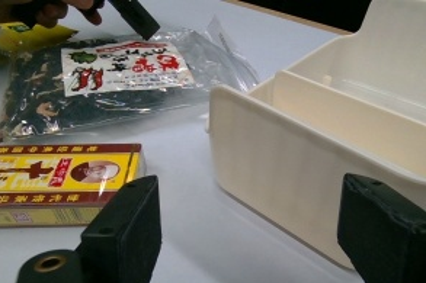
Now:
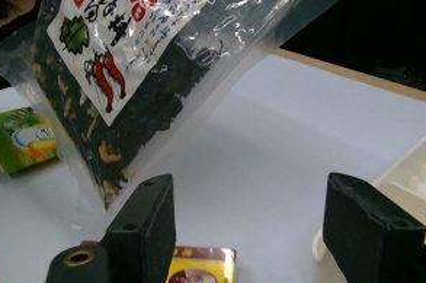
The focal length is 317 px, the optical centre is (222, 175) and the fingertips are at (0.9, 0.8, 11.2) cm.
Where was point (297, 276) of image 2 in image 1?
[203, 169]
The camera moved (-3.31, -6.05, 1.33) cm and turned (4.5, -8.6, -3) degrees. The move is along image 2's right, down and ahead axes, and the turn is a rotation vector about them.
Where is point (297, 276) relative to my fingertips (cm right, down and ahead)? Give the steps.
Same point in image 1: (203, 169)
Lens distortion: small
Corrected for the turn = (203, 169) rotated by (-4.5, 8.6, 3) degrees = (250, 194)
Parallax in y = 194 - 276 = -82 px
Pixels from centre = 194 - 175 = 19 px
Depth = (focal length × move down - pixels from centre × move ahead) / parallax = (317 × (-6.05) - 19 × 1.33) / (-82) = (-1917.85 - 25.27) / (-82) = -1943.12 / (-82) = 23.7 cm
Right of the camera = (x - centre x) × depth / focal length = (297 - 222) × 23.7 / 317 = 5.6 cm
Down from the camera = (y - centre y) × depth / focal length = (276 - 175) × 23.7 / 317 = 7.6 cm
Offset = (right, down, depth) - fingertips = (5.6, 7.6, 23.7) - (0.9, 0.8, 11.2) = (4.7, 6.8, 12.5) cm
Would the fingertips close on that exact spot? no
